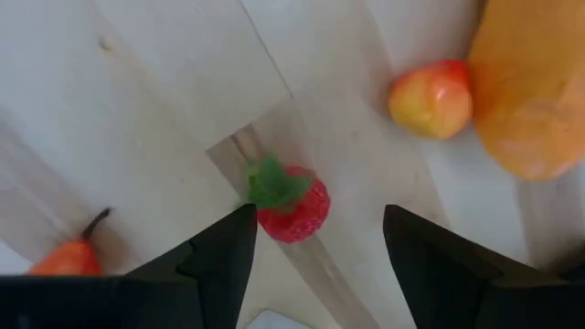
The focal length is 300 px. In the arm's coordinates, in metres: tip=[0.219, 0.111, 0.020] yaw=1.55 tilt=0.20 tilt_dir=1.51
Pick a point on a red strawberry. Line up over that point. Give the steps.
Red strawberry: at (289, 196)
Spot straight below the gripper: (316, 205)
Offset right in the picture ≈ -0.011 m
Offset up in the picture ≈ 0.005 m
Picture right, in the arm's axes = (cos(yaw), sin(yaw)) = (cos(1.55), sin(1.55)) = (0.021, 1.000)
Picture up, in the arm's axes = (-sin(yaw), cos(yaw)) = (-1.000, 0.021)
Move = offset right · picture right + offset up · picture up = -0.011 · (0.021, 1.000) + 0.005 · (-1.000, 0.021) = (-0.005, -0.011) m
Target = tip + move = (0.219, 0.111) + (-0.005, -0.011) = (0.214, 0.100) m
Length of the move = √((-0.005)² + (-0.011)²) = 0.012 m
Lined up before moving (within 0.02 m)? 0.012 < 0.02, so yes
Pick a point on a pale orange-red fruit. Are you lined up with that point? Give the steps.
Pale orange-red fruit: at (430, 101)
Spot straight below the gripper: (316, 205)
Offset right in the picture ≈ 0.042 m
Offset up in the picture ≈ 0.040 m
Picture right, in the arm's axes = (cos(yaw), sin(yaw)) = (cos(1.55), sin(1.55)) = (0.021, 1.000)
Picture up, in the arm's axes = (-sin(yaw), cos(yaw)) = (-1.000, 0.021)
Move = offset right · picture right + offset up · picture up = 0.042 · (0.021, 1.000) + 0.040 · (-1.000, 0.021) = (-0.039, 0.043) m
Target = tip + move = (0.219, 0.111) + (-0.039, 0.043) = (0.180, 0.154) m
Length of the move = √((-0.039)² + 0.043²) = 0.058 m
Lined up (within 0.02 m)? 0.058 ≥ 0.02, so no
